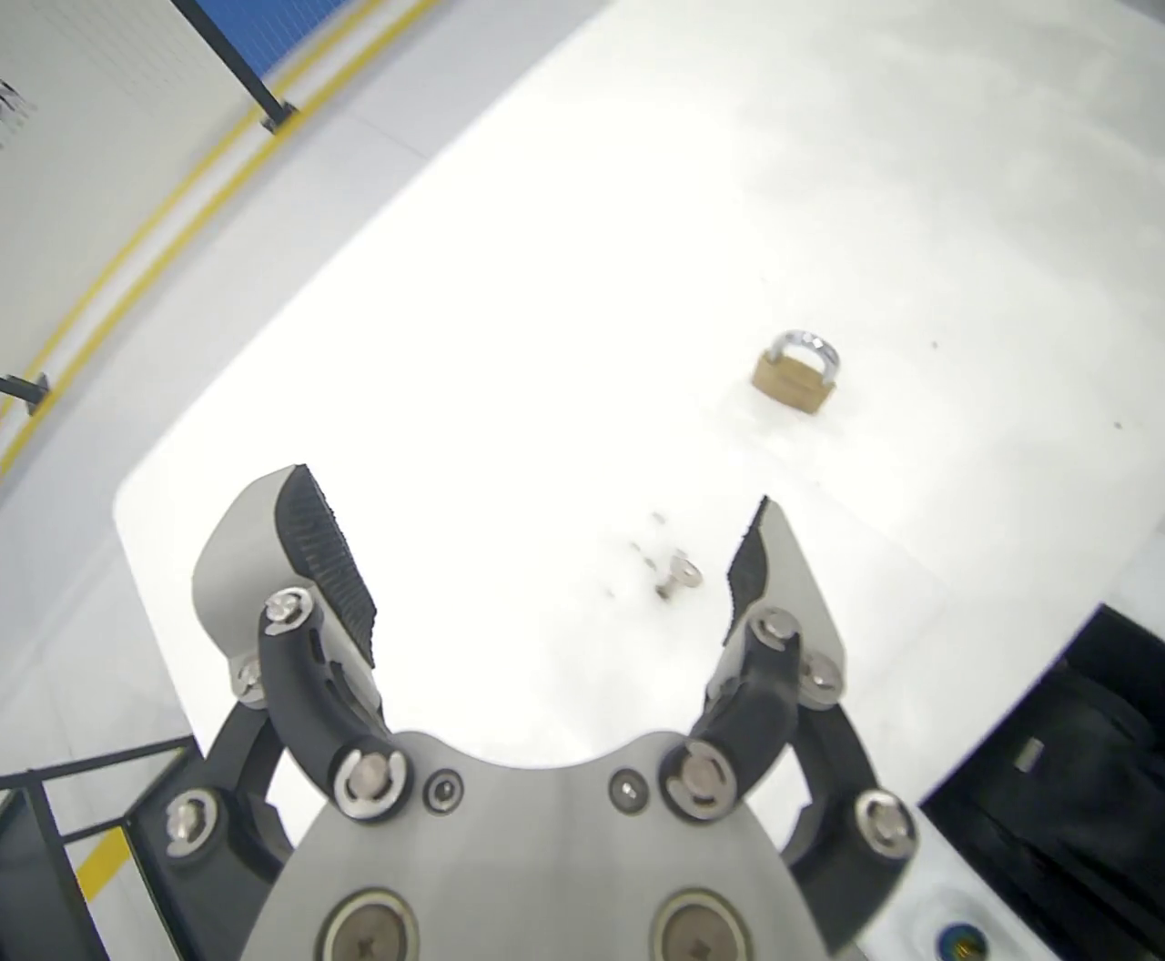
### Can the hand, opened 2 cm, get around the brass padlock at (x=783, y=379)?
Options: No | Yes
No

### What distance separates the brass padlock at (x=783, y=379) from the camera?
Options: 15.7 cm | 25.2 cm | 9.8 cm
25.2 cm

